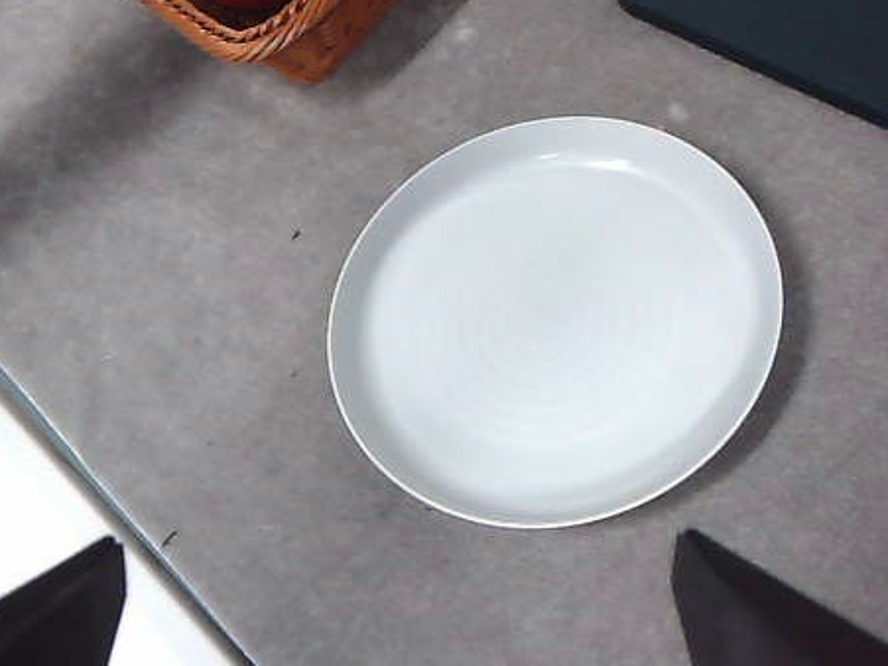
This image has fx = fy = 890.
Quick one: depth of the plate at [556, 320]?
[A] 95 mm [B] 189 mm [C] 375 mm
C
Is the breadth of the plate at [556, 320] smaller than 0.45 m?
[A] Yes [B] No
A
